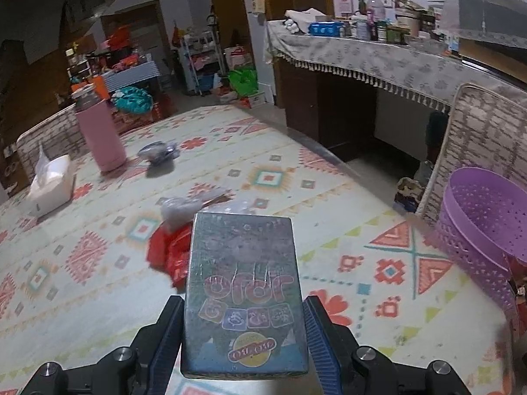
- lens-to-patterned table located at column 30, row 291 distance: 286 millimetres
- more distant of the small crumpled wrapper located at column 158, row 152 / the red wrapper located at column 171, row 248: The small crumpled wrapper
- camera-to-tissue box located at column 51, row 185 distance: 408 millimetres
- the flat grey-blue box located at column 244, row 291 grasp width: 54 millimetres
- farther from viewpoint the cluttered sideboard located at column 377, row 57 vs the pink bottle located at column 99, row 135: The cluttered sideboard
